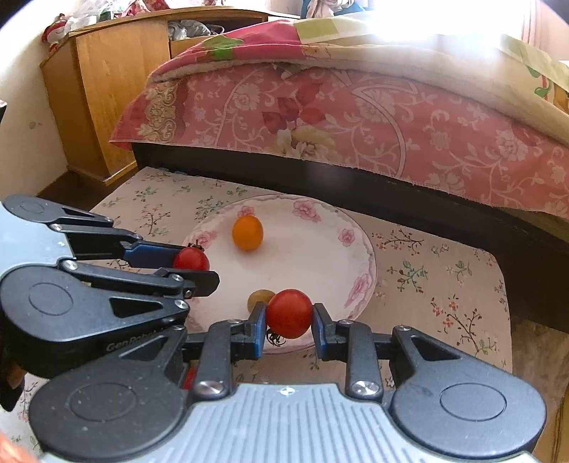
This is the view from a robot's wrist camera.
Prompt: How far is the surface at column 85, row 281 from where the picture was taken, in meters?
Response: 0.089 m.

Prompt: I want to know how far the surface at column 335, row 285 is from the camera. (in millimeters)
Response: 234 mm.

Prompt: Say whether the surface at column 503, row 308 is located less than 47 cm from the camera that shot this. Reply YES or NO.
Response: YES.

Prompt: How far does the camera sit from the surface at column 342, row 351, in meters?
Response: 0.096 m.

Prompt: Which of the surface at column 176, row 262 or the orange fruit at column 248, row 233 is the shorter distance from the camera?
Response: The surface at column 176, row 262.

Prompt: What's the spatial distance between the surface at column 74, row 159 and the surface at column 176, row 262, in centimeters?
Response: 103.7 cm.

